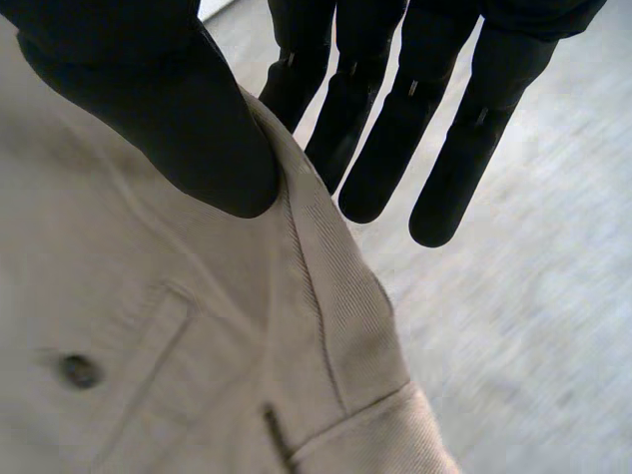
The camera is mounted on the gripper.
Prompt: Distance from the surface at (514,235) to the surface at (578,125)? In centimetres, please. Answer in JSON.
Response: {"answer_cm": 30.2}

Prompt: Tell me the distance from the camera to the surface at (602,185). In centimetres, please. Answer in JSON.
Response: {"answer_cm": 65.5}

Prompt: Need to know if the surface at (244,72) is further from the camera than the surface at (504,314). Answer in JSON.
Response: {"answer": true}

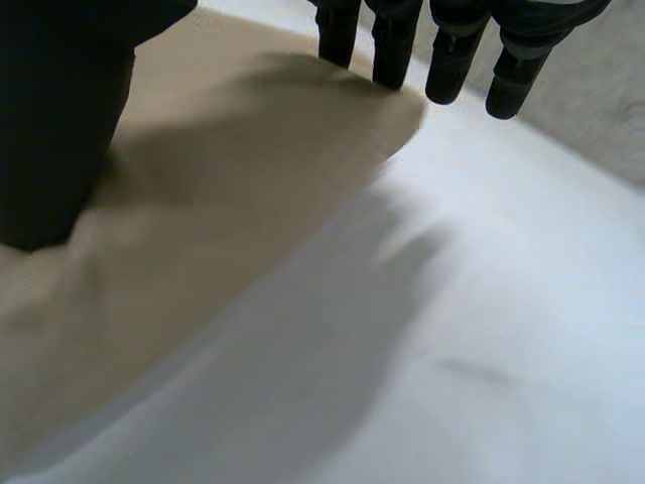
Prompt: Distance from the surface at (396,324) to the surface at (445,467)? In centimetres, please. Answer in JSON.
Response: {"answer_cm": 5.5}

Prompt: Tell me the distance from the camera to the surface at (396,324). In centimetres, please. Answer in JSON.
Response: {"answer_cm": 16.4}

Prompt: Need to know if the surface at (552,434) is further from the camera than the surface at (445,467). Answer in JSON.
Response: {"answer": true}

